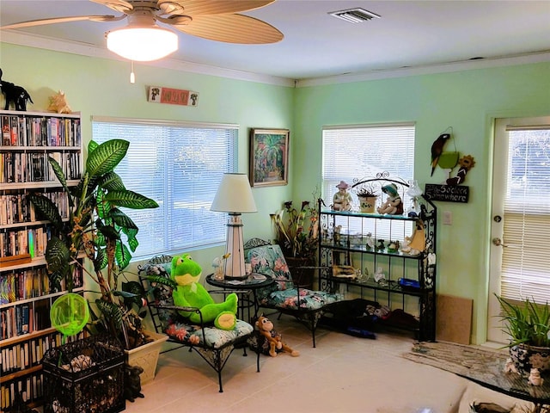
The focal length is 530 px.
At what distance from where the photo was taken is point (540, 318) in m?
3.09

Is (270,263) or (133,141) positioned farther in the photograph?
(270,263)

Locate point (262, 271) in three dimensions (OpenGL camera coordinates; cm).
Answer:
(-12, -60, -488)

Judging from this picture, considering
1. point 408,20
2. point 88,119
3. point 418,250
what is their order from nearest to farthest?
point 408,20 → point 88,119 → point 418,250

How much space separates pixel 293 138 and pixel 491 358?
9.64 feet

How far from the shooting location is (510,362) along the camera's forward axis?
9.91 feet

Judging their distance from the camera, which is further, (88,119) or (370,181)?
(370,181)

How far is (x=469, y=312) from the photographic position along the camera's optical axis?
463cm

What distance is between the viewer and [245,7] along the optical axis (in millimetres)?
1675

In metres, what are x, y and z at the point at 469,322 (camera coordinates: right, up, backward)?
(1.72, -1.02, -4.63)

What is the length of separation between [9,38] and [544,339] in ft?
12.2

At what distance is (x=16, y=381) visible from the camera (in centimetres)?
334

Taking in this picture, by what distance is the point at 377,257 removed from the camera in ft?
17.0

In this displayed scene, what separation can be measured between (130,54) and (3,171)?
6.18 ft

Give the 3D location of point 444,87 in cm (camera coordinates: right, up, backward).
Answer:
(150, 106, -466)

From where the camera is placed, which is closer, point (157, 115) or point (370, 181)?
point (157, 115)

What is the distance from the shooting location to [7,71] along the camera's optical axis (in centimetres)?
340

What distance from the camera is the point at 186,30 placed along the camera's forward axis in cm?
200

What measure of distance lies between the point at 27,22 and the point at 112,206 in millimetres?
1923

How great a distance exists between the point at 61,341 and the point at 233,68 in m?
2.76

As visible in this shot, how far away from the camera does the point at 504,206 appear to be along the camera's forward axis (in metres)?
4.49

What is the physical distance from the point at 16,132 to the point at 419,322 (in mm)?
3570

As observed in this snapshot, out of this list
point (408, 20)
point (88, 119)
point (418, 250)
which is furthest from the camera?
point (418, 250)
